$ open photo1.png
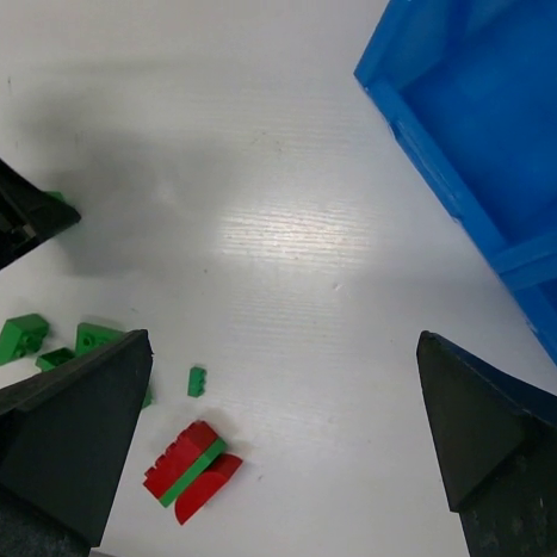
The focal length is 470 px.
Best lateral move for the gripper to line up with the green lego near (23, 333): left.
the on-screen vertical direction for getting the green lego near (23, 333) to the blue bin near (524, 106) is up
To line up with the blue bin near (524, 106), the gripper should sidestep right.
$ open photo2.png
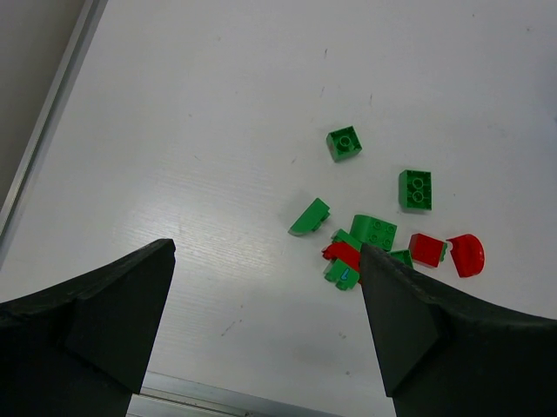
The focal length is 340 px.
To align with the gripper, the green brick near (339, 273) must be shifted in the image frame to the left.
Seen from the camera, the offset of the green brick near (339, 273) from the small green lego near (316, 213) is 2.4 centimetres right, 6.4 centimetres down and 0.8 centimetres back.
